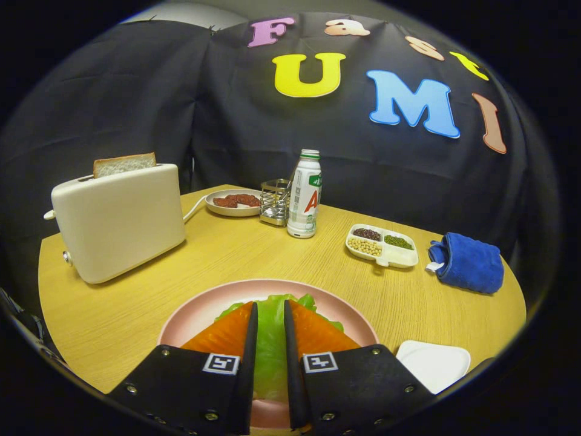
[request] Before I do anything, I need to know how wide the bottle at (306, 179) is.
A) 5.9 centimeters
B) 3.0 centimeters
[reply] A
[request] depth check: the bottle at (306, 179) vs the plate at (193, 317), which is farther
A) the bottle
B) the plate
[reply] A
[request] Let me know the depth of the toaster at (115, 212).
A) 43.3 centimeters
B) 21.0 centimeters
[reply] B
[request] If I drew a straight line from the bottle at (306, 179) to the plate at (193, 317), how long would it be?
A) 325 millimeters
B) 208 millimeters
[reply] A
